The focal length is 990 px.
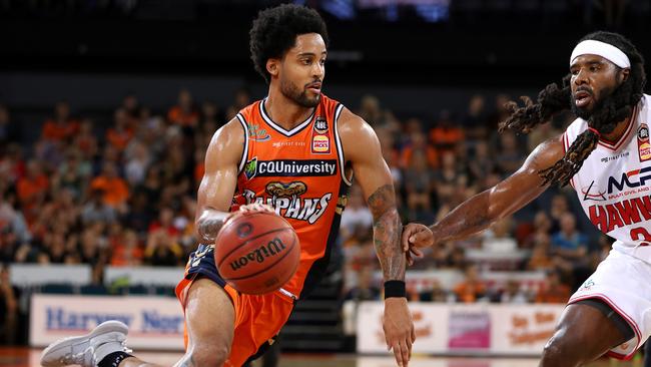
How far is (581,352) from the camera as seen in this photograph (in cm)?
499

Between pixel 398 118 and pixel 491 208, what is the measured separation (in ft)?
44.9

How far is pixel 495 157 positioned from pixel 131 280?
20.4ft

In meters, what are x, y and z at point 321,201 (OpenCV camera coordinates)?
(-0.02, 0.10, 5.55)

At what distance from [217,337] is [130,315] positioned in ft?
29.2

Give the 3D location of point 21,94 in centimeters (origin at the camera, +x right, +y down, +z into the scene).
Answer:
(-611, -178, 1986)

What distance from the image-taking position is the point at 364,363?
39.7 ft

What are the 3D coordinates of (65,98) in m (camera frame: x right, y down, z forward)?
(-5.20, -1.69, 19.78)

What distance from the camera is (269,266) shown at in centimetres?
486

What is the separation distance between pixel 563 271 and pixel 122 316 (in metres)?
6.13

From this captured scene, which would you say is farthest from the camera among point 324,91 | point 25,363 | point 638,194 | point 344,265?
point 324,91

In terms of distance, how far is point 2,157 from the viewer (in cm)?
1691

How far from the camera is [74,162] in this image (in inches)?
640

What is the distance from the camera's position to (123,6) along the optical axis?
1797 centimetres

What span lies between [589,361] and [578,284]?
8.89 meters

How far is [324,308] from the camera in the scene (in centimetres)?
1443

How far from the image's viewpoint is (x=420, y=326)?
44.1 feet

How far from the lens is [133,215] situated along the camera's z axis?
15336 millimetres

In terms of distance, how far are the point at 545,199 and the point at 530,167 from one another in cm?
1129

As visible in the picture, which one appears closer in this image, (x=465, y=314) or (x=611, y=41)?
(x=611, y=41)

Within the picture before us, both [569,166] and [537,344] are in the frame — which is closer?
[569,166]

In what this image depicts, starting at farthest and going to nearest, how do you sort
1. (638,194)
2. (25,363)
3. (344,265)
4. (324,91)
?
(324,91) > (344,265) > (25,363) > (638,194)
